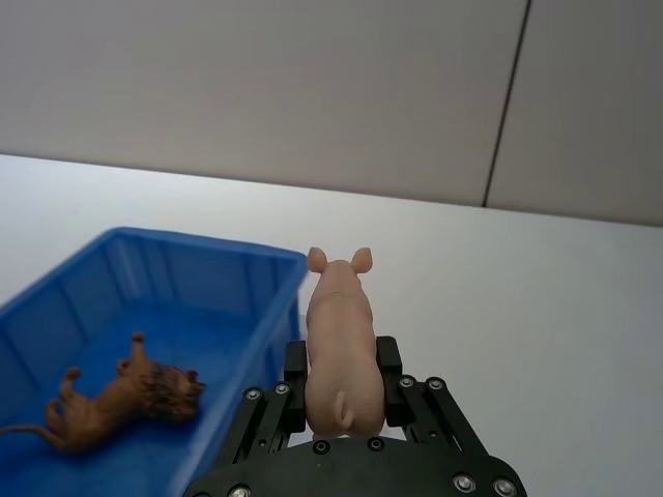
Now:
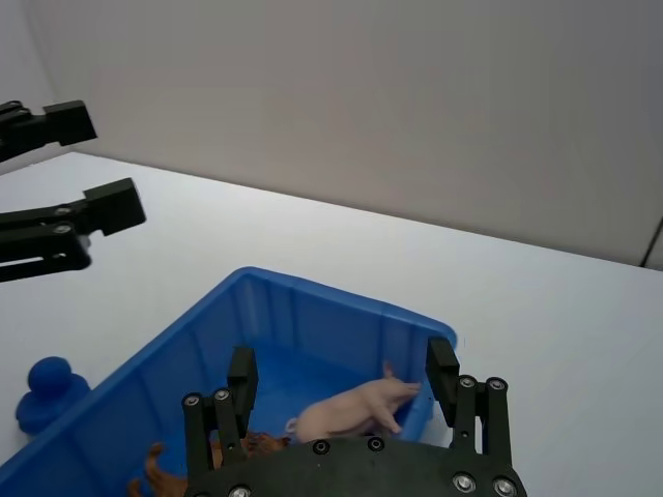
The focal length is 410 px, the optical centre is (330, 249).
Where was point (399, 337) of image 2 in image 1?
[264, 272]
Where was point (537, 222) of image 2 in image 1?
[396, 177]
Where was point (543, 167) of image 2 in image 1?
[394, 127]
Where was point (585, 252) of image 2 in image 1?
[438, 200]
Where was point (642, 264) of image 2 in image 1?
[484, 205]
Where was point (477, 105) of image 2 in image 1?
[332, 74]
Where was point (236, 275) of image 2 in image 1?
[106, 235]
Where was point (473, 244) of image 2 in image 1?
[345, 202]
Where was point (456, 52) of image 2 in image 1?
[308, 26]
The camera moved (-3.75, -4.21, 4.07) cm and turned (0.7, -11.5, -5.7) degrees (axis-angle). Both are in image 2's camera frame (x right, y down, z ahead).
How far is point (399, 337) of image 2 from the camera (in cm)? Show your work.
In image 1: (264, 272)
Lens distortion: small
Without the rotation = (264, 272) rotated by (-0.7, 11.5, 5.7) degrees = (345, 274)
Parallax in y = 274 − 337 = -63 px
Pixels from centre = 274 − 249 = 25 px
Depth = (focal length × move down − pixels from centre × move ahead) / parallax = (410 × (-4.21) − 25 × 4.07) / (-63) = (-1726.1 − 101.75) / (-63) = -1827.85 / (-63) = 29.0 cm
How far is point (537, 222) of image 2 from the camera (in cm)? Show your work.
In image 1: (396, 177)
Lens distortion: small
Without the rotation = (396, 177) rotated by (-0.7, 11.5, 5.7) degrees = (491, 190)
Parallax in x = 491 − 537 = -46 px
Pixels from centre = 491 − 330 = 161 px
Depth = (focal length × move right − pixels from centre × move ahead) / parallax = (410 × (-3.75) − 161 × 4.07) / (-46) = (-1537.5 − 655.27) / (-46) = -2192.77 / (-46) = 47.7 cm
